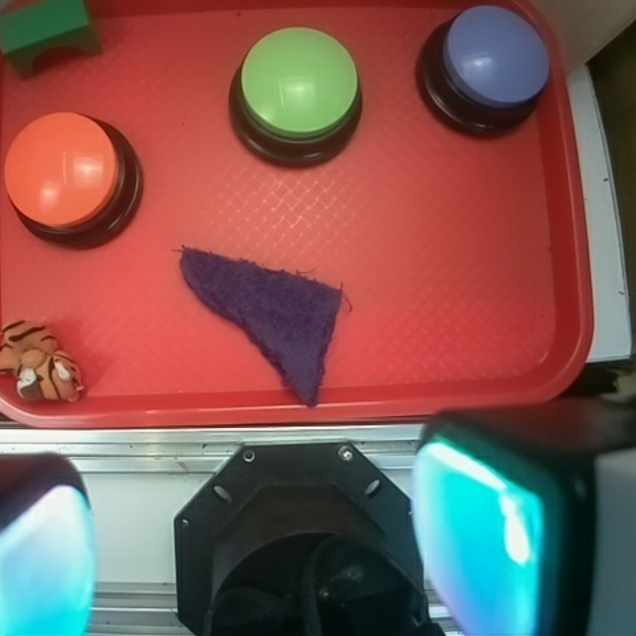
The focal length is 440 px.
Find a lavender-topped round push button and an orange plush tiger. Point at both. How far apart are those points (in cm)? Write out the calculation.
Lavender-topped round push button: at (496, 56), depth ≈ 26.3 cm
Orange plush tiger: at (36, 362), depth ≈ 26.6 cm
Offset across the image ≈ 34.8 cm
Depth offset = 26.6 - 26.3 = 0.3 cm
Distance = √(offset across the image² + depth offset²) = √(34.8² + 0.3²) = 34.8 cm
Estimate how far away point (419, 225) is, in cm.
29.6
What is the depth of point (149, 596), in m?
0.28
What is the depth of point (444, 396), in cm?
28.7
